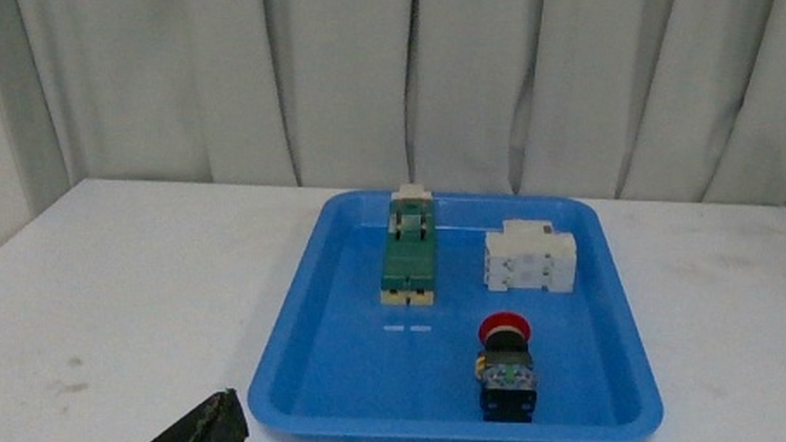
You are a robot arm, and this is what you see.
### How far forward along the gripper's axis does the blue tray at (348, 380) sit relative to the gripper's fingertips? Give it in mm. Roughly is fine.
About 303mm

### Is 250mm more than the distance from the fingertips to the button? Reply YES or NO.
NO

### Quick one: lateral offset from the jaws to the blue tray? Give it in mm. Roughly is fine.
Left by 81mm

